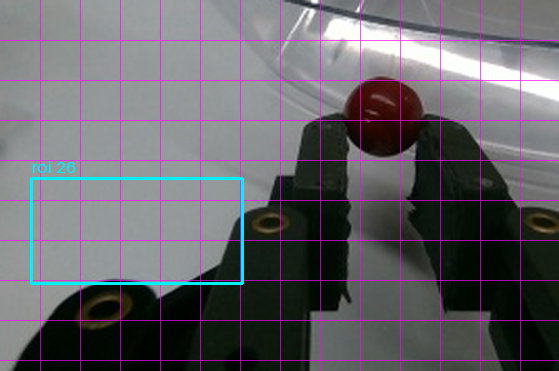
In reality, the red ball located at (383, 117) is 16mm wide.
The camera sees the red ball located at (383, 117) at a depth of 91mm.
